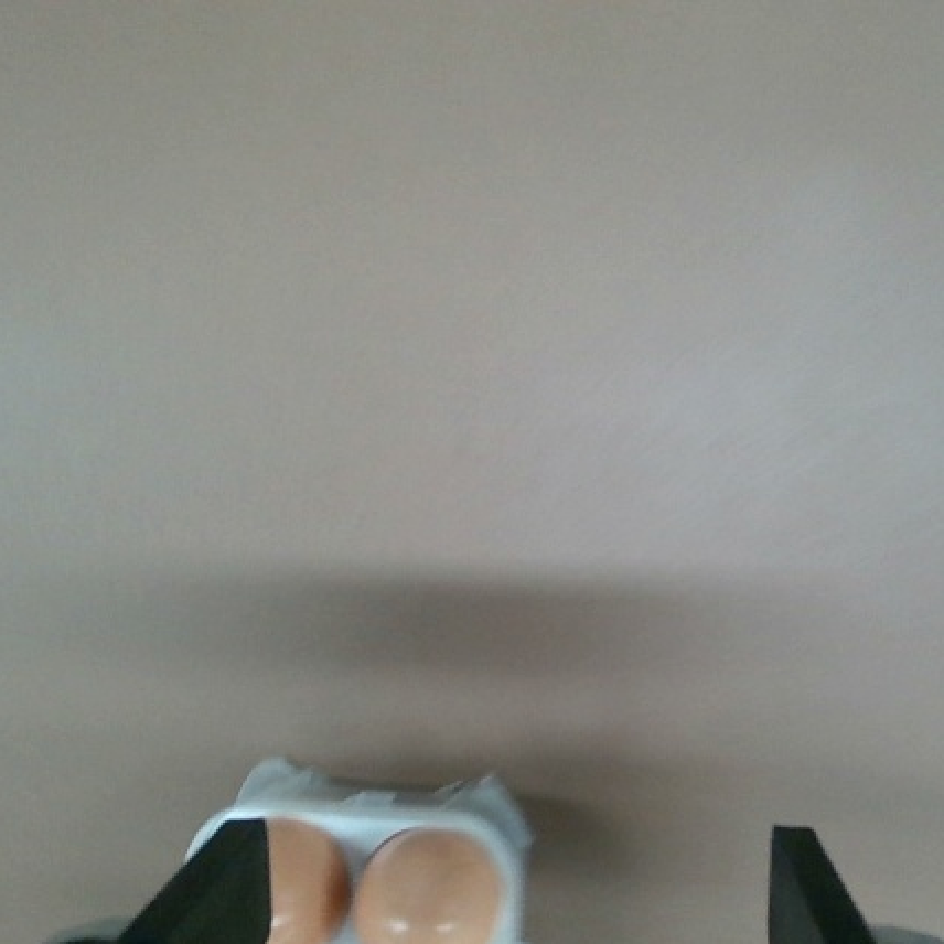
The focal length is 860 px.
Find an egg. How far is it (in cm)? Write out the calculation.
Location: (433, 887)
Edge pixels: (358, 895), (494, 923)
Size in the image = √((494 − 358)² + (923 − 895)²) = 139 px
Real size ≈ 3.7 cm
Distance = focal length × real size ÷ size in the image = 860 × 3.7 ÷ 139 = 22.9 cm
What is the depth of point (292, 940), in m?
0.223
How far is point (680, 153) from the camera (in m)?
0.281
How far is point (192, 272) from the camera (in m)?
0.290
